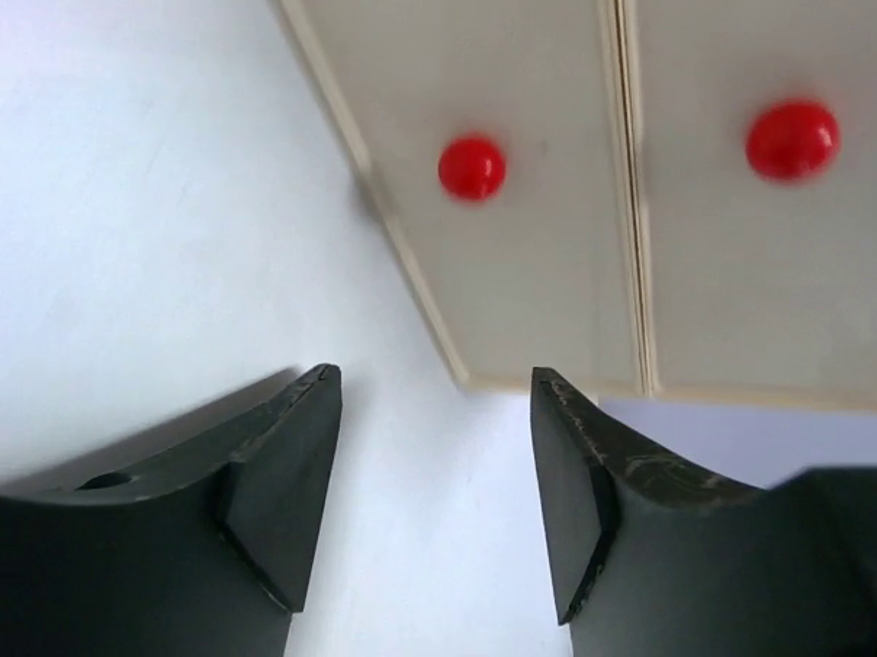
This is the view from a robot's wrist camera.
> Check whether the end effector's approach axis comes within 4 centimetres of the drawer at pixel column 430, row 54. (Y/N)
N.
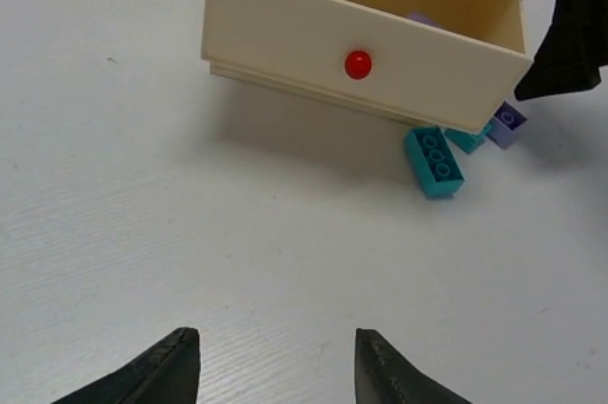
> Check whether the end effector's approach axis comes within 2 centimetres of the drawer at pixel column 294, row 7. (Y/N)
N.
